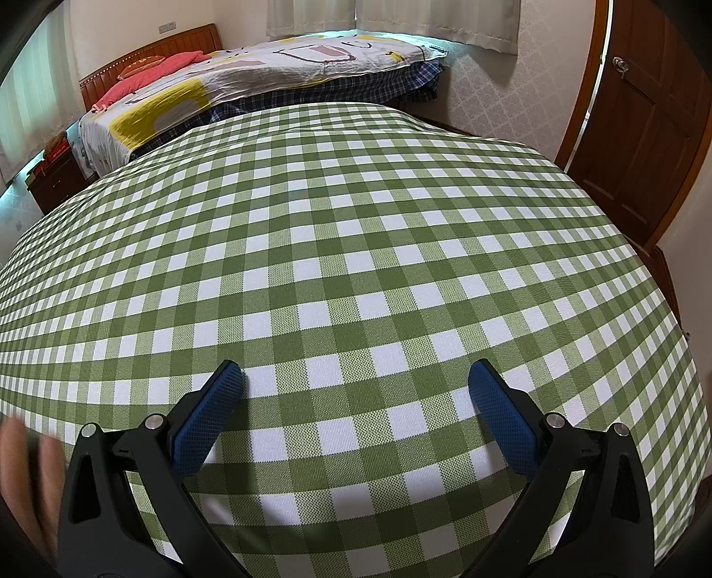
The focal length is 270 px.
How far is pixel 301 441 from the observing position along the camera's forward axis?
0.096 m

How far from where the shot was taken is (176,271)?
0.488 ft

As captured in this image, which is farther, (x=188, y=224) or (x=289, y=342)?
(x=188, y=224)

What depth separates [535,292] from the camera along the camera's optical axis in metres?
0.140

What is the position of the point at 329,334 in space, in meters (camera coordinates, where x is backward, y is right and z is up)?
(-0.126, -0.012, -0.023)

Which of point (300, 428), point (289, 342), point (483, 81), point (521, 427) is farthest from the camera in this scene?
point (483, 81)

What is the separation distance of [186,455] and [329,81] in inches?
34.35

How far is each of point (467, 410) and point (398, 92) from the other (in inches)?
47.33

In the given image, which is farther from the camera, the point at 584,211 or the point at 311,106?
the point at 311,106

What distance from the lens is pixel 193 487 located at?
0.257 feet

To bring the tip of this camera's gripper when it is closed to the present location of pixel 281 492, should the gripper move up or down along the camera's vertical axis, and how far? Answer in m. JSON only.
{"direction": "down", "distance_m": 0.045}

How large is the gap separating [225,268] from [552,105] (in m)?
1.541

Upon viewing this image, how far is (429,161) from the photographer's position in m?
0.224

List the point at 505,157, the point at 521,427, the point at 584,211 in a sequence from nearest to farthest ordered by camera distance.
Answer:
the point at 521,427
the point at 584,211
the point at 505,157

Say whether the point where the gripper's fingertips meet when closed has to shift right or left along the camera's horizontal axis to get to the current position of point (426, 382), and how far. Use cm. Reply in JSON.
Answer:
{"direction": "right", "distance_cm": 3.0}

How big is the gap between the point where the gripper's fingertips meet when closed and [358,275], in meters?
0.046

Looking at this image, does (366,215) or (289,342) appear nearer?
(289,342)

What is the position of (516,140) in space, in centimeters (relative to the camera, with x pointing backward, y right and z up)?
(-113.5, 86.7, 78.6)

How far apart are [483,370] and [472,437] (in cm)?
3.2

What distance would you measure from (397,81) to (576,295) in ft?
3.651

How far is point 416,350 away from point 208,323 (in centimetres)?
10.6

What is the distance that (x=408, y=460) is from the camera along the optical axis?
0.092 metres

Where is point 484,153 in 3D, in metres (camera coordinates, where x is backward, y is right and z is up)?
(-0.246, 0.138, 0.143)

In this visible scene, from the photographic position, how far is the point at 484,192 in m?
0.198

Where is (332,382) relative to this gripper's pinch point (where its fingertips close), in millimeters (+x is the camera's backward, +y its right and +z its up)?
(17, -11, -5)

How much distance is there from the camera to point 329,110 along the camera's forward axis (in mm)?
343

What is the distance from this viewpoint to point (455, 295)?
13.9 centimetres
